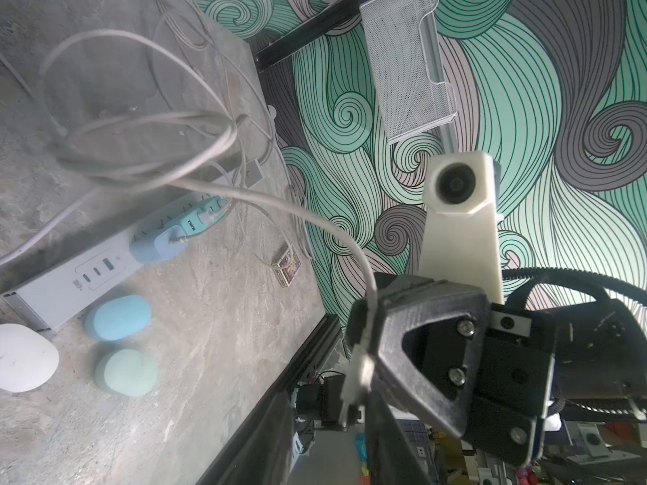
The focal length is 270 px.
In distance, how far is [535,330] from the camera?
0.133m

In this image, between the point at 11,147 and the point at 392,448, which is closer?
the point at 392,448

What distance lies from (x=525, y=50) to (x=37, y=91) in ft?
2.681

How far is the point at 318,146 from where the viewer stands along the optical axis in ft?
2.548

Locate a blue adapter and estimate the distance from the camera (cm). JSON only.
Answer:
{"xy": [159, 247], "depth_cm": 30.3}

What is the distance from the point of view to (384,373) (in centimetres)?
9.3

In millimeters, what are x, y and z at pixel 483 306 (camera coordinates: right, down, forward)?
(79, 30, 133)

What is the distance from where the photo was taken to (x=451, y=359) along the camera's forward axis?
0.126 metres

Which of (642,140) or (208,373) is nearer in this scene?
(208,373)

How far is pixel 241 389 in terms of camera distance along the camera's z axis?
0.456m

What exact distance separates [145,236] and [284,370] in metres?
0.384

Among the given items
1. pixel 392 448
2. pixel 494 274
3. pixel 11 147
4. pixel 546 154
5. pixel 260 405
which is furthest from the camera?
pixel 546 154

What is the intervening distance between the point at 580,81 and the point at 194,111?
761mm

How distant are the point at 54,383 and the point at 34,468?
0.208 feet

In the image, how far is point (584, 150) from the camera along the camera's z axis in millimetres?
573

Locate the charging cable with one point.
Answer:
[371,289]

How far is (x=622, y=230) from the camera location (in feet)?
1.883

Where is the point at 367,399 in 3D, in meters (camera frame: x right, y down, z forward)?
(0.014, 0.048, 0.087)

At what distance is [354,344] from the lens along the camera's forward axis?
0.099 m
